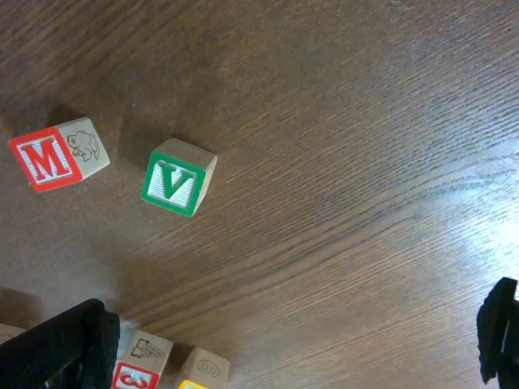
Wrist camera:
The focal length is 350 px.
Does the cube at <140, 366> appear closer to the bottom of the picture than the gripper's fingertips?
Yep.
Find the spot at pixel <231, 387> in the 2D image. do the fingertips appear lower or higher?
Higher.
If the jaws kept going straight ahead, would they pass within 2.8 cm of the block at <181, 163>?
Nope.
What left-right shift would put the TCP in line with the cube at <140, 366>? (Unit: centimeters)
left: 9.8
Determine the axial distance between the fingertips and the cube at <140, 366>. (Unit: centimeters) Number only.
9.8
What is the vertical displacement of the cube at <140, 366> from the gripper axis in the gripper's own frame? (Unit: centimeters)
down: 13.9
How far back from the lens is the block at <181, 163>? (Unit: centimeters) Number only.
18.0
